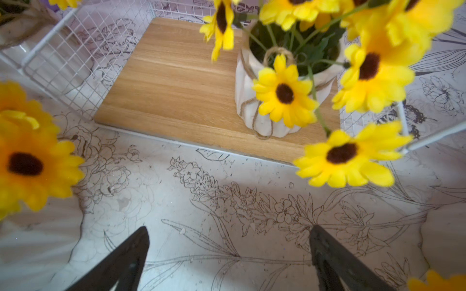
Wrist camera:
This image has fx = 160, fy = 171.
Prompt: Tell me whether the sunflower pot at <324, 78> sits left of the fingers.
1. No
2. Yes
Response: 1.

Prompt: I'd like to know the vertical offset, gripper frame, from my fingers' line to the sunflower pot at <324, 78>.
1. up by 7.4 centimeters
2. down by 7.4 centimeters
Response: 1.

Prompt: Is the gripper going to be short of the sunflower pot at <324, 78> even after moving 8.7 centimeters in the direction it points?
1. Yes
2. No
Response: 2.

